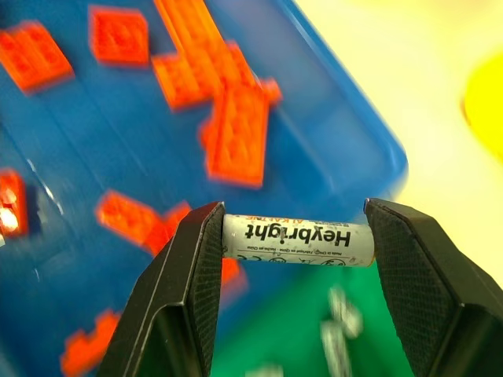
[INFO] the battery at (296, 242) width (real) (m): 0.013
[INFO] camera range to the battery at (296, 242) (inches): 3.7
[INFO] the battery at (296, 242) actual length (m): 0.046
